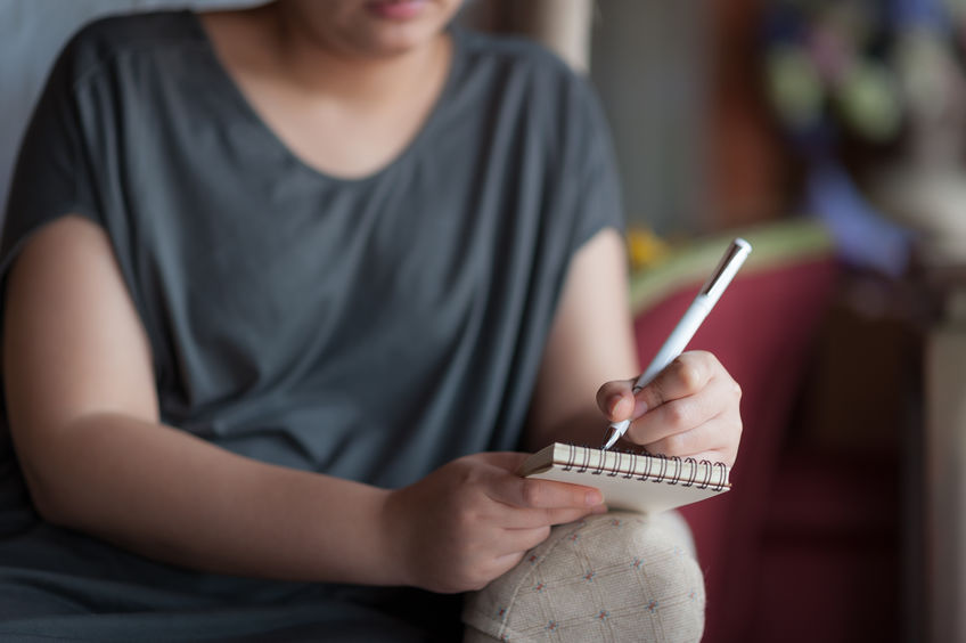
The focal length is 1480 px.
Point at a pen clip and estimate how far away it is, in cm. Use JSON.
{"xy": [726, 268], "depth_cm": 80.4}
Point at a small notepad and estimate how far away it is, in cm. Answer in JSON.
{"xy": [631, 477], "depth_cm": 79.7}
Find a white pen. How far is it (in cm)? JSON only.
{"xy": [687, 325], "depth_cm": 83.1}
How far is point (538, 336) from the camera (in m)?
1.139
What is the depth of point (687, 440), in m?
0.834
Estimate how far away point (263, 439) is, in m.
1.095
